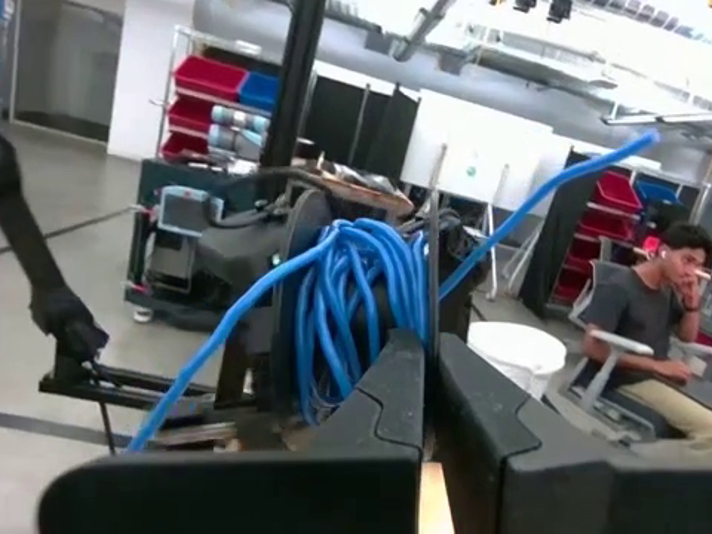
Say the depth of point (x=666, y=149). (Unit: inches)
Maybe 205.1 inches.
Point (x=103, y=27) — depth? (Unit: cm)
Maybe 544.4 centimeters.
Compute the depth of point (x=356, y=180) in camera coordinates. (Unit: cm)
Depth: 257.0 centimeters.
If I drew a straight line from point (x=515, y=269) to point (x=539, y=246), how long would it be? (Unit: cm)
Just about 49.8 centimeters.
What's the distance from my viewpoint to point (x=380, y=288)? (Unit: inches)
Maybe 4.7 inches.
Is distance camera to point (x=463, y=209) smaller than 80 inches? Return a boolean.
False
